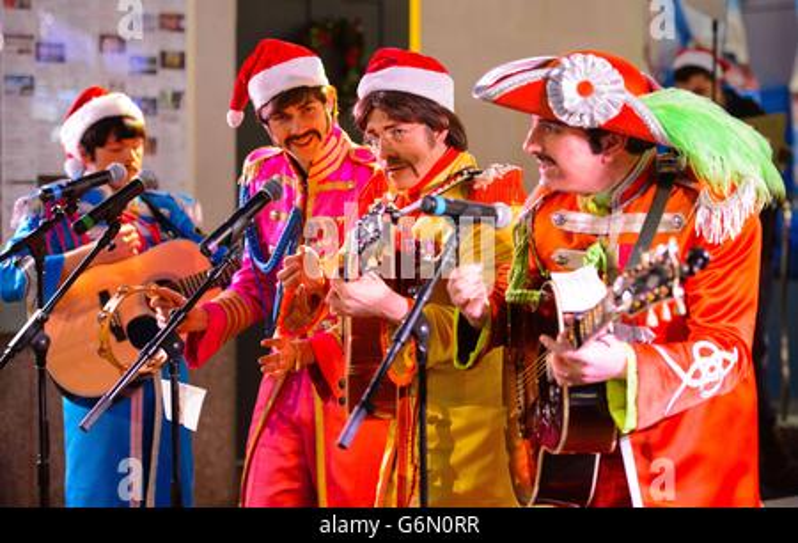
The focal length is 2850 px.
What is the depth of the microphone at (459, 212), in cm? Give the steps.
Opposite edges: (420, 205), (512, 216)
True size across the view ≈ 17.6 cm
Apparent size = √((512 - 420)² + (216 - 205)²) = 93 px
Depth = focal length × true size / apparent size = 2850 × 17.6 / 93 = 539.4 cm
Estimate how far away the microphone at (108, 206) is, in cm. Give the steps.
Opposite edges: (77, 233), (144, 184)
True size across the view ≈ 19.6 cm
Apparent size = √((144 - 77)² + (233 - 184)²) = 83 px
Depth = focal length × true size / apparent size = 2850 × 19.6 / 83 = 673.0 cm
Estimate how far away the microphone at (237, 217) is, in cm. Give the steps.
Opposite edges: (203, 253), (281, 181)
True size across the view ≈ 22.2 cm
Apparent size = √((281 - 203)² + (253 - 181)²) = 106 px
Depth = focal length × true size / apparent size = 2850 × 22.2 / 106 = 596.9 cm
